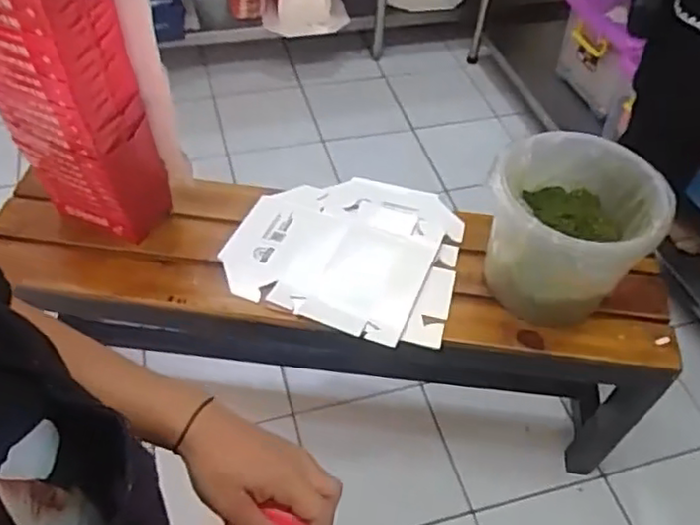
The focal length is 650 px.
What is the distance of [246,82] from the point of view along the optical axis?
2.141 metres

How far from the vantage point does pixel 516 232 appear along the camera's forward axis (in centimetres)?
91.6

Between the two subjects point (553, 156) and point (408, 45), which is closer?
point (553, 156)

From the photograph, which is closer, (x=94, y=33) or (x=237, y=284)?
(x=94, y=33)

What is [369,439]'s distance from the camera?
54.64 inches

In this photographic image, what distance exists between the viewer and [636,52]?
176.2 centimetres

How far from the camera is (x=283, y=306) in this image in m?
1.038

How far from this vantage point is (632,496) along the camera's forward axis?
1.363 meters

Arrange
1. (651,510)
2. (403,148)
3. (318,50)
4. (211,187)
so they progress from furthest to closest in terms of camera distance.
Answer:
(318,50) → (403,148) → (651,510) → (211,187)

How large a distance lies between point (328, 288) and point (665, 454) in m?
0.894

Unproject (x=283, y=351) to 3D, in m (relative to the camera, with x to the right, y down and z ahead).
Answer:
(-0.141, 0.187, 1.367)

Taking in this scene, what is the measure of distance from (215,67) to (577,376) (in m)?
1.636

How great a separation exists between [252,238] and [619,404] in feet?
2.592

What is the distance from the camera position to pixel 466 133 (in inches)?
79.72

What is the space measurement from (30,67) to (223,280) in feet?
1.416

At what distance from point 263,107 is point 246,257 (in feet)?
3.556

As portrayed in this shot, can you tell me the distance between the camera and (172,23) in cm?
189.7

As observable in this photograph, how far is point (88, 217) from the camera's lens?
1.097 meters

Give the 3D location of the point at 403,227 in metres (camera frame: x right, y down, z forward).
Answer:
(0.096, -0.064, 1.176)

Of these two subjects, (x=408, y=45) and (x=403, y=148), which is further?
(x=408, y=45)

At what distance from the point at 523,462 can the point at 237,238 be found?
781 millimetres

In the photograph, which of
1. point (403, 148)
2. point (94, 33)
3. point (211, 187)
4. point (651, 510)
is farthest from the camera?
point (403, 148)

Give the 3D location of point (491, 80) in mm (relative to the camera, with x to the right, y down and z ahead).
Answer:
(482, -620, 2211)
